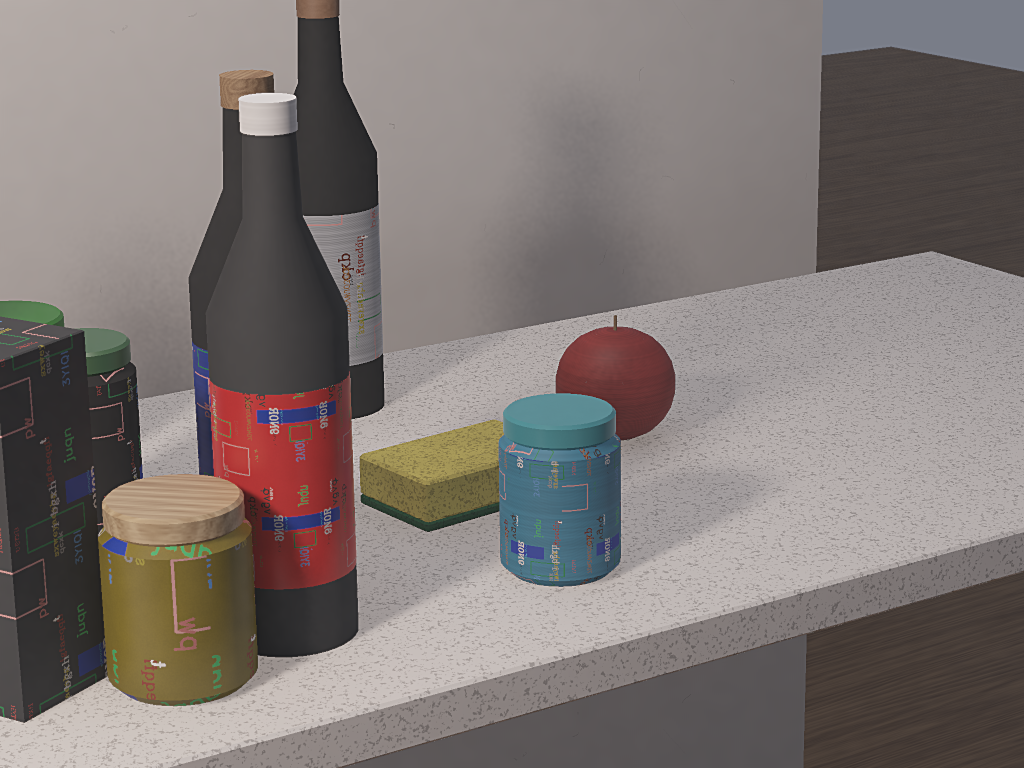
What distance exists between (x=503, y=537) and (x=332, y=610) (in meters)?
0.140

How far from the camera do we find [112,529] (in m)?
1.207

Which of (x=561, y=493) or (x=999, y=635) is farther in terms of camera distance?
(x=999, y=635)

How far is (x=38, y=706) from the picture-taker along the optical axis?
1.214 metres

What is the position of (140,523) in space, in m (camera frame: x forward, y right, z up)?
(1.193, -0.189, -0.071)

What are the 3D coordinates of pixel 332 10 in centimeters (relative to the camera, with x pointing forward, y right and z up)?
(162.2, -12.4, 25.8)

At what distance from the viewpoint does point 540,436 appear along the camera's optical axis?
1346 mm

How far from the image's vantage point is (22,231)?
184.3 centimetres

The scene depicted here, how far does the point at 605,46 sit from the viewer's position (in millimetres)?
2100

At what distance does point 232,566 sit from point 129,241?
0.732 metres

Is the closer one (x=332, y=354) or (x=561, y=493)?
(x=332, y=354)

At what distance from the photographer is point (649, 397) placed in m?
1.594

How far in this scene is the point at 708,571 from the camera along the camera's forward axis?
54.92 inches

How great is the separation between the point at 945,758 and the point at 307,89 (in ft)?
4.544

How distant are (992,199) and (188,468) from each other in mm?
4097

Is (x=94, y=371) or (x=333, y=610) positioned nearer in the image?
(x=333, y=610)

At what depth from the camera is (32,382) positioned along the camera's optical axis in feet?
3.854
